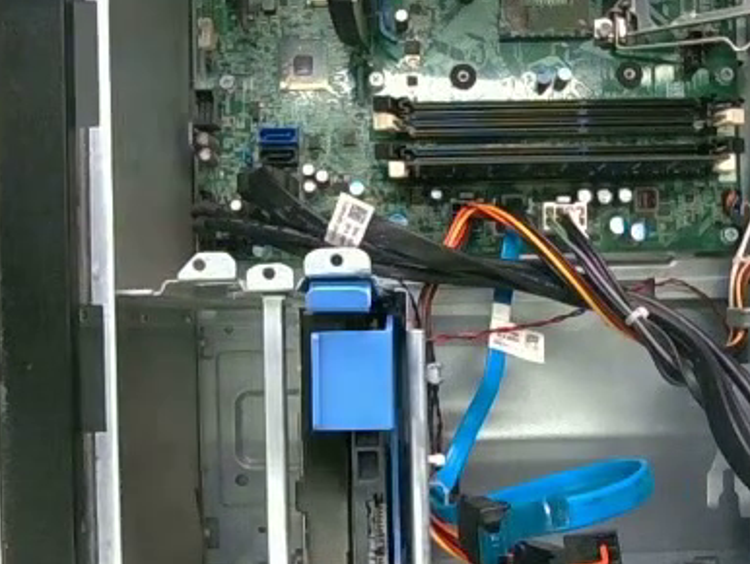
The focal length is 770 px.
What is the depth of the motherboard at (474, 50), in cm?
34.4
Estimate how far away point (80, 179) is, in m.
0.189
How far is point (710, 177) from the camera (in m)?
0.347
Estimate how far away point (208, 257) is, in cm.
20.1
